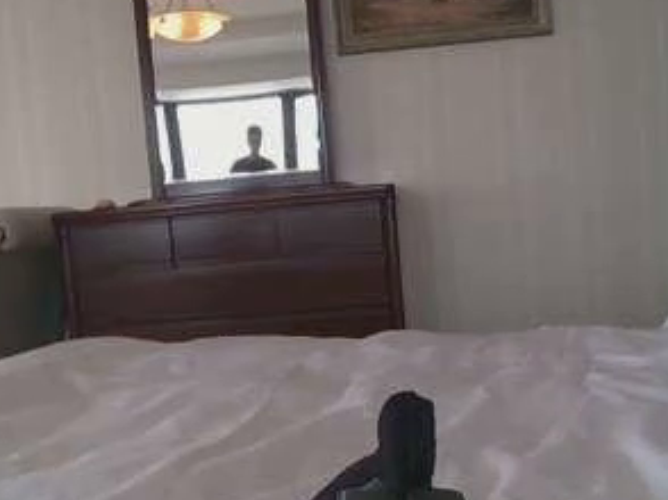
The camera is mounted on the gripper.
Point x=78, y=160 appears at a camera distance of three hundred fifty-five centimetres.
Relative to the camera, point x=344, y=121 sits at a depth of three hundred forty-five centimetres.
Straight-line distance, point x=553, y=42 to point x=103, y=264: one hundred eighty-three centimetres.
The camera sees point x=553, y=42 at a depth of three hundred thirty-five centimetres.
Taking depth into account, point x=505, y=94 and point x=585, y=130 are thirty-three centimetres apart.
The z-distance from the camera to point x=307, y=357 is one hundred twenty-eight centimetres.
